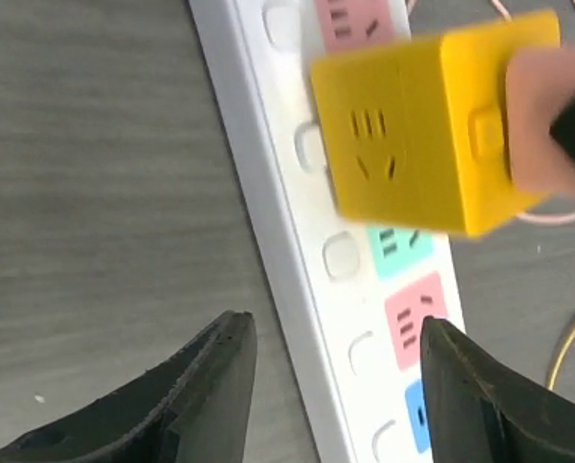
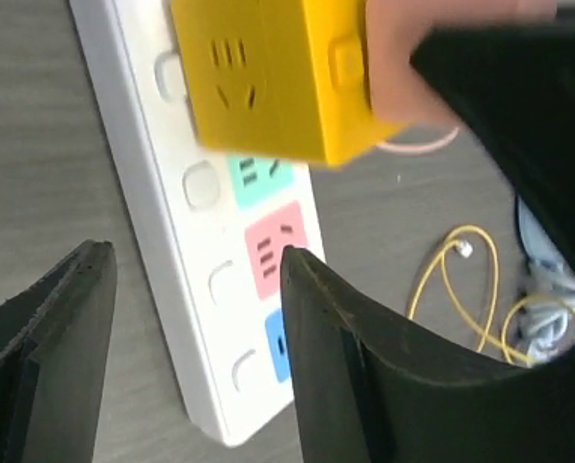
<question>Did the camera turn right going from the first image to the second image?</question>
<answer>Yes</answer>
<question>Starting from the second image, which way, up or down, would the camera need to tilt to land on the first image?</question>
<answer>Up</answer>
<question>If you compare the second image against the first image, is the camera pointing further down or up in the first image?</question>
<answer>Up</answer>
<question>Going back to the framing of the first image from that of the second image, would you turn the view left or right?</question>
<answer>Left</answer>
